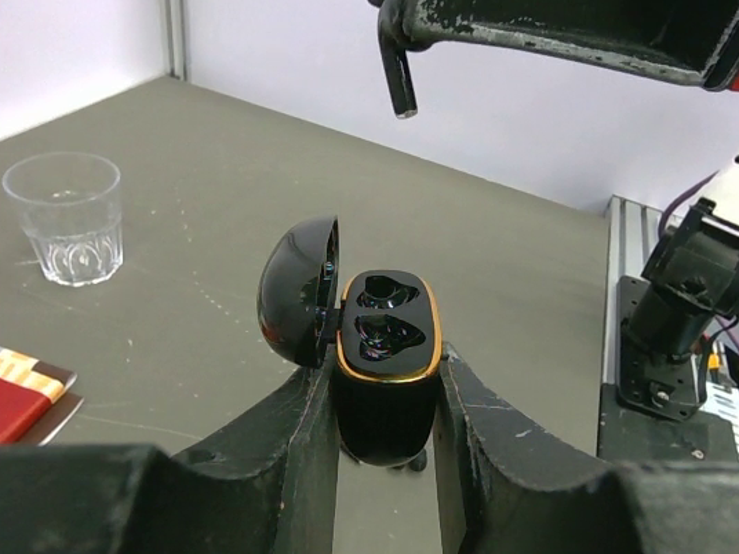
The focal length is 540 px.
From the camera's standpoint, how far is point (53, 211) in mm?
415

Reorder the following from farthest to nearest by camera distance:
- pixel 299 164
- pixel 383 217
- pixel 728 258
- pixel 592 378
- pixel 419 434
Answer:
pixel 299 164
pixel 383 217
pixel 592 378
pixel 728 258
pixel 419 434

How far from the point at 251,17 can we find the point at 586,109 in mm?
509

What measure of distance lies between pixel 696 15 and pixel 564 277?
0.495 meters

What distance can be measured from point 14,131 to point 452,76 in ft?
1.853

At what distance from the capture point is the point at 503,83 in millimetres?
738

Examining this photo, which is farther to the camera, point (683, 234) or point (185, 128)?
point (185, 128)

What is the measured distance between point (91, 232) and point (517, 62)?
563mm

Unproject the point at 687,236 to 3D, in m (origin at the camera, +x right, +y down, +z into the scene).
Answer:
(0.259, -0.033, 0.430)

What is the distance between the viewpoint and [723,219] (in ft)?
1.382

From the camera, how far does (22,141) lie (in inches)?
25.29

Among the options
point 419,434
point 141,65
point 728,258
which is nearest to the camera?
point 419,434

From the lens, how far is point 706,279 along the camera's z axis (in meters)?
0.421

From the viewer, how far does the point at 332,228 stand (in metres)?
0.127

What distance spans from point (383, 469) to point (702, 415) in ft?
0.953

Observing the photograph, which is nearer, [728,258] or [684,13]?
[684,13]

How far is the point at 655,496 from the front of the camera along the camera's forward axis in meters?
0.031

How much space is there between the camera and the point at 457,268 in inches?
22.78

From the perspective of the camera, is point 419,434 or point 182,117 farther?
point 182,117

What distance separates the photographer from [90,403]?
383 millimetres

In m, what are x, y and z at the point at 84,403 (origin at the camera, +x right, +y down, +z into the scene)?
(-0.202, 0.089, 0.382)

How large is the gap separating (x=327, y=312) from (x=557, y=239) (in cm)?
59.8

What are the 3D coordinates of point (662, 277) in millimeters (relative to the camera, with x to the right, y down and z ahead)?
(249, 1, 449)
